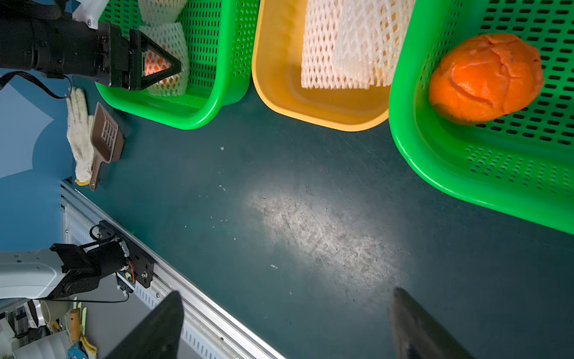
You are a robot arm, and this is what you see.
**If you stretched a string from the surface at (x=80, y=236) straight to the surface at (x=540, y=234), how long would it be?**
0.940m

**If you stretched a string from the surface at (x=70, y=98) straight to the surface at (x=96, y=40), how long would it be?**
0.477m

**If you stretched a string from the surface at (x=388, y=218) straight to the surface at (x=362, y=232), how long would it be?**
0.036m

